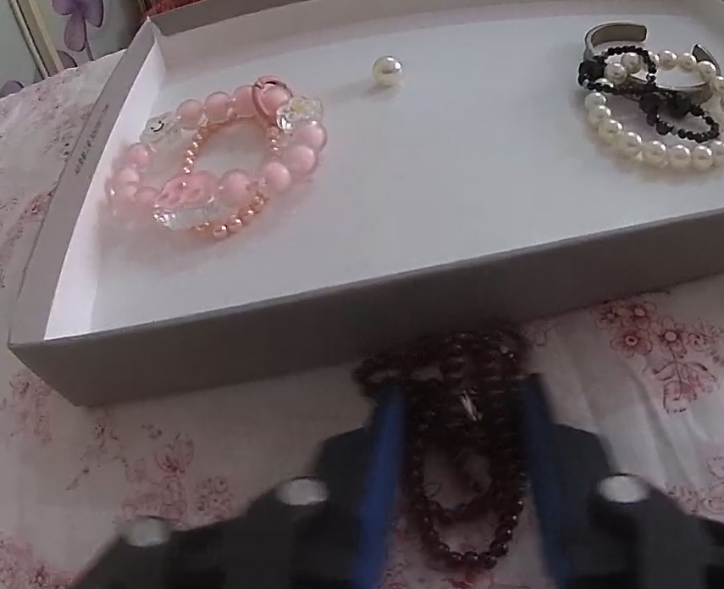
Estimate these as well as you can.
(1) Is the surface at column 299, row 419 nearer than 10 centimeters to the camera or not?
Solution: No
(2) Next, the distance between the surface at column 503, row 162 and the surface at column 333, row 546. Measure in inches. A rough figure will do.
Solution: approx 6 inches
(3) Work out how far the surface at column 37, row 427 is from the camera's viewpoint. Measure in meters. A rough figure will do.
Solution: Roughly 0.14 meters from the viewpoint.
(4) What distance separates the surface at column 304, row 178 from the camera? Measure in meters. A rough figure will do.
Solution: The depth is 0.18 meters.
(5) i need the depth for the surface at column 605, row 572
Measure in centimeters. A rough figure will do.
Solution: It's 6 centimeters away.
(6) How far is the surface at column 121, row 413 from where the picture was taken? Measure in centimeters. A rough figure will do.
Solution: About 14 centimeters from the camera.
